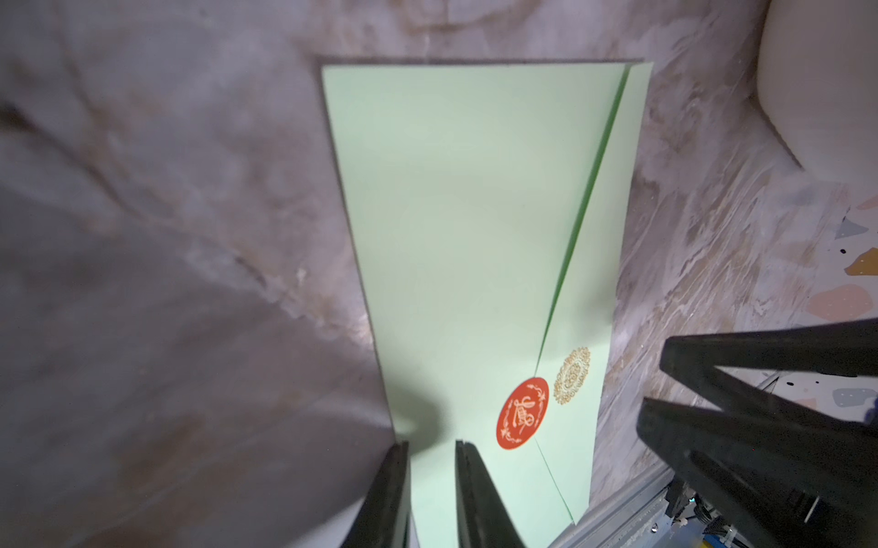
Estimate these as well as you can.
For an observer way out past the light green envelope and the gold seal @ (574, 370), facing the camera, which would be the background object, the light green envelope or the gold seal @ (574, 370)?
The light green envelope.

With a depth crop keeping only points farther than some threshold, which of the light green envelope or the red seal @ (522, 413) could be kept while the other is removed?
The red seal.

